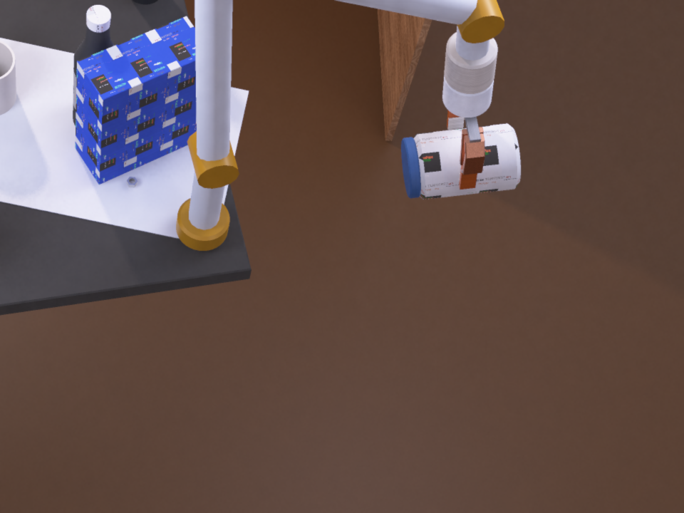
The picture puts the jar seen at (443, 166) at a depth of 2.11 meters.
Comparing the point at (333, 280) with the point at (448, 182), the object at greater depth is the point at (333, 280).
The distance from the camera to the box seen at (137, 100) is 2.02 meters.
The estimated depth of the point at (121, 175) from the camera is 2.15 meters.
The z-distance from the camera to the point at (411, 149) is 2.12 meters.
The camera sees the point at (149, 160) at a depth of 2.17 meters.
From where the picture was taken, the point at (184, 29) is about 2.04 meters away.
Looking through the camera, the point at (204, 214) is about 2.06 meters away.
